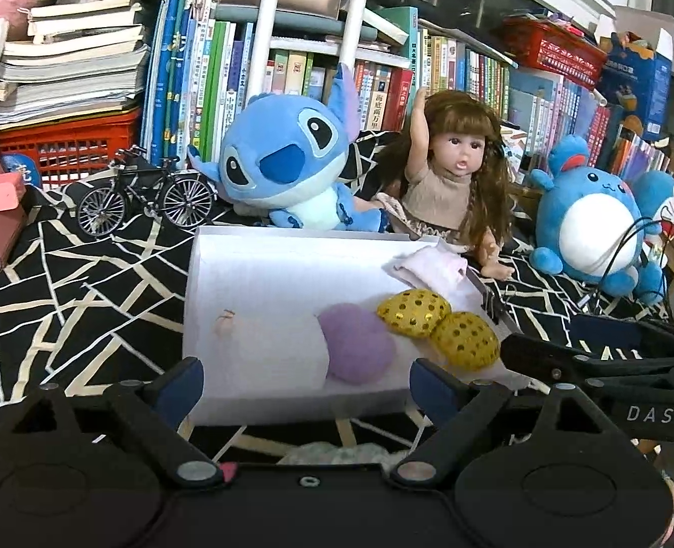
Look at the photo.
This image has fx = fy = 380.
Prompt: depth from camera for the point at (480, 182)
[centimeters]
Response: That's 46.0 centimeters.

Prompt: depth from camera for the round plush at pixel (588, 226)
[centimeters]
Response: That's 46.8 centimeters.

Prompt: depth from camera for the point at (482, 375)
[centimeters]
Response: That's 28.1 centimeters.

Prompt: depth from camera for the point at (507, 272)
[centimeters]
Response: That's 46.7 centimeters.

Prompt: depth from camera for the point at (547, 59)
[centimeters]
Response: That's 53.4 centimeters.

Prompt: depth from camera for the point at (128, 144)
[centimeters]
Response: That's 37.7 centimeters.

